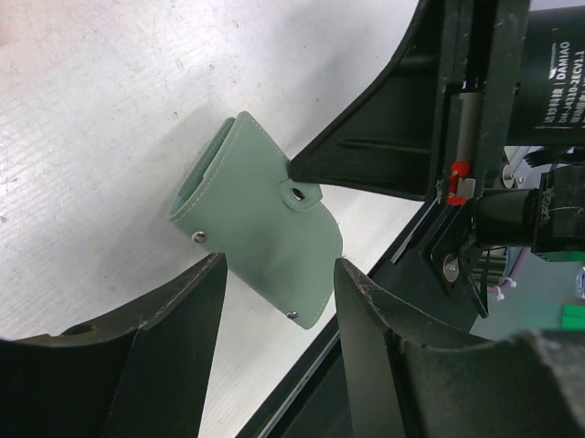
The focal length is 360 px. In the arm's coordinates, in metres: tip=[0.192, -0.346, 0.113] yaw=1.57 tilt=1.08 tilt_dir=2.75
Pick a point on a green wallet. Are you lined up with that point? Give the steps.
Green wallet: at (239, 205)
Going straight down, the gripper lands at: (247, 261)
Offset right in the picture ~ -0.006 m
Offset up in the picture ~ 0.026 m
Picture right, in the arm's axes = (cos(yaw), sin(yaw)) = (cos(1.57), sin(1.57)) = (0.001, 1.000)
Picture up, in the arm's axes = (-sin(yaw), cos(yaw)) = (-1.000, 0.001)
Move = offset right * picture right + offset up * picture up = -0.006 * (0.001, 1.000) + 0.026 * (-1.000, 0.001) = (-0.026, -0.006) m
Goal = tip + move = (0.192, -0.346) + (-0.026, -0.006) = (0.166, -0.352) m
Length of the move = sqrt((-0.026)**2 + (-0.006)**2) = 0.027 m
Lined up (within 0.02 m)? 0.027 >= 0.02, so no
